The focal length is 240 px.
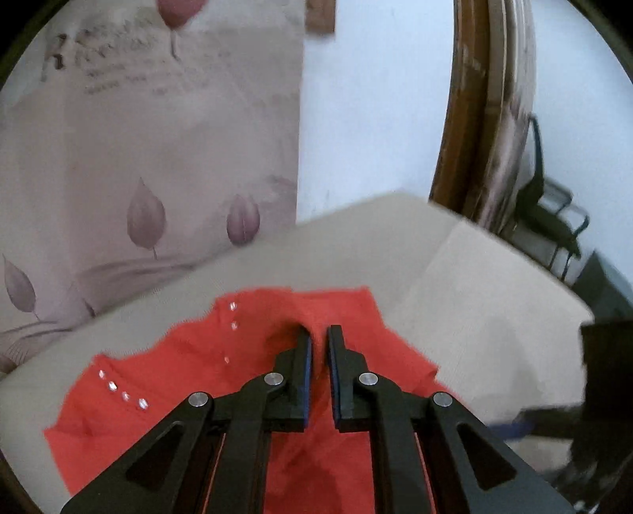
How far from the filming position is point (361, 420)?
66mm

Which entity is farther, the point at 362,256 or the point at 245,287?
the point at 362,256

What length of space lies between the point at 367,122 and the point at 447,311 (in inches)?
13.79

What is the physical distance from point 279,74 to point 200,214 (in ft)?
0.675

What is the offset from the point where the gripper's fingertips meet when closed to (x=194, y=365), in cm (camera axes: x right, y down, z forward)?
(-12.7, 6.8, 8.1)

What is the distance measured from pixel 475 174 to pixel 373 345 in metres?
0.989

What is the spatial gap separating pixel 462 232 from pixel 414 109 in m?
0.302

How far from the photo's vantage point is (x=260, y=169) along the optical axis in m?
0.305

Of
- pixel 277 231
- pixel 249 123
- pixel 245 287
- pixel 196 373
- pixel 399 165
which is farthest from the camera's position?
pixel 399 165

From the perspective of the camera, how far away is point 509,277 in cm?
36.3

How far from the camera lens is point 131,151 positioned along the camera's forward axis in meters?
0.155

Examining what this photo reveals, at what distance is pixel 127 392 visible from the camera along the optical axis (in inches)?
6.70

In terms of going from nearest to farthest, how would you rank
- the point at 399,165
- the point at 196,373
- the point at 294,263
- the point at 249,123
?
the point at 196,373, the point at 249,123, the point at 294,263, the point at 399,165

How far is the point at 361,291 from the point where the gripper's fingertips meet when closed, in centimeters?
16.3

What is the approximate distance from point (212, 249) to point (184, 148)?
159mm

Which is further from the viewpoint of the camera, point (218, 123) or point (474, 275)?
point (474, 275)

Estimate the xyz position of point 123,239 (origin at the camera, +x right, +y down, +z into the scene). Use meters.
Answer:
(-0.214, -0.030, 0.203)

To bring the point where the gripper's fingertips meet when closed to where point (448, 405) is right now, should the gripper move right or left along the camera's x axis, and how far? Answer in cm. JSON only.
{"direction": "right", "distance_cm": 4.6}

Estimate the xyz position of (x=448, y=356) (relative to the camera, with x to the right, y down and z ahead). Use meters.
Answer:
(0.158, 0.108, 0.249)

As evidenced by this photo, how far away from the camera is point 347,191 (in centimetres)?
46.0

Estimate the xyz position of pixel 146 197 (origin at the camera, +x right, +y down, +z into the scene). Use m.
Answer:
(-0.180, -0.072, 0.201)

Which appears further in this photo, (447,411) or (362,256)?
(362,256)

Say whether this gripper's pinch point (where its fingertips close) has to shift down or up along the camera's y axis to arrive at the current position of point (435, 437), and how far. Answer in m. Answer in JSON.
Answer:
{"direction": "down", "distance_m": 0.021}

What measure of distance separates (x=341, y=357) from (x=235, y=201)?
273 millimetres

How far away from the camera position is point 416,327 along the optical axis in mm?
280

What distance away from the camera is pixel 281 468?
0.479ft

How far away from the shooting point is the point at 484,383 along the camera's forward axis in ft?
0.711
